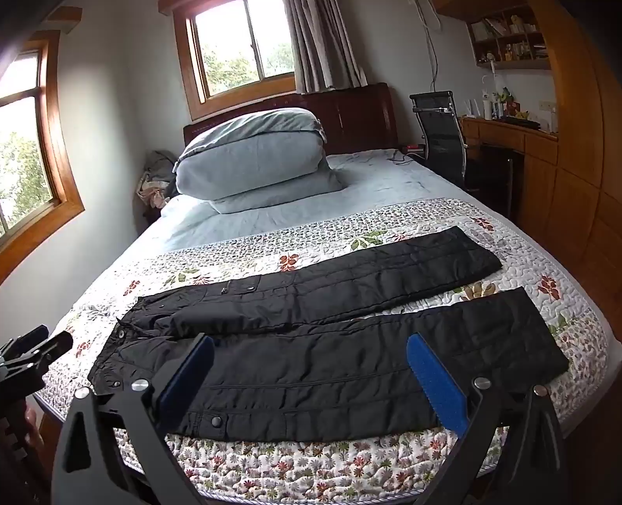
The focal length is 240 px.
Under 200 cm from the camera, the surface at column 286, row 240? Yes.
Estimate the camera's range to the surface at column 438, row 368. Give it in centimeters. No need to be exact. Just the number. 8
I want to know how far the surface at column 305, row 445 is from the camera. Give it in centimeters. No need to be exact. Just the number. 24
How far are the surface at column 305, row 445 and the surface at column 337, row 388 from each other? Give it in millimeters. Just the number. 95
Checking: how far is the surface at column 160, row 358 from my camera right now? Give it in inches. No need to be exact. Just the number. 15
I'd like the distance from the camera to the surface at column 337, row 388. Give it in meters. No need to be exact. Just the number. 0.30
